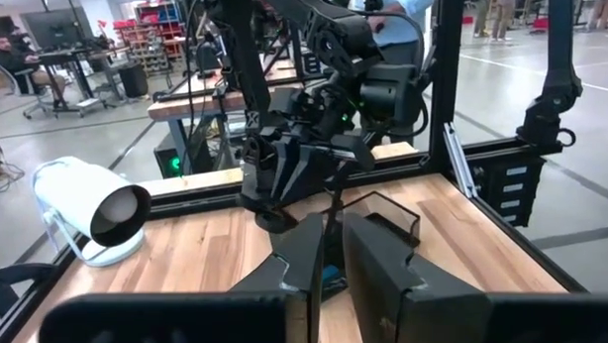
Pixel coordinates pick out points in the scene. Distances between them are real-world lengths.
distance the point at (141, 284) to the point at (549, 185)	2.342 metres
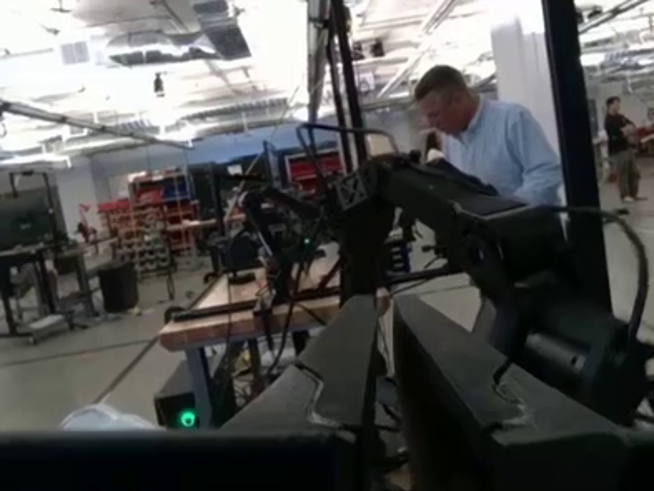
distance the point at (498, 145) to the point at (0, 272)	5.026 metres
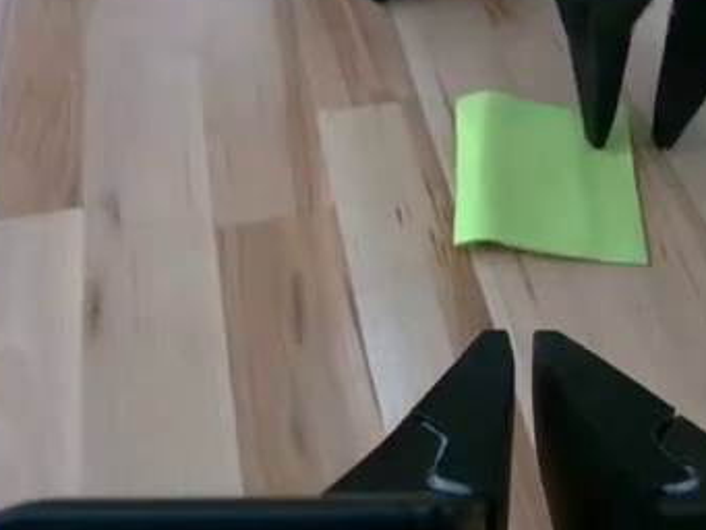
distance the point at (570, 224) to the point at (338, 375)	0.104 metres
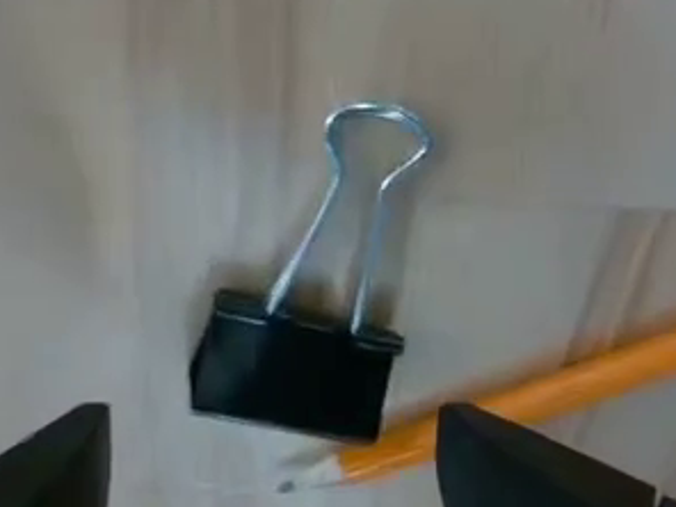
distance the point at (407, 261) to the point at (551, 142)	0.028 metres
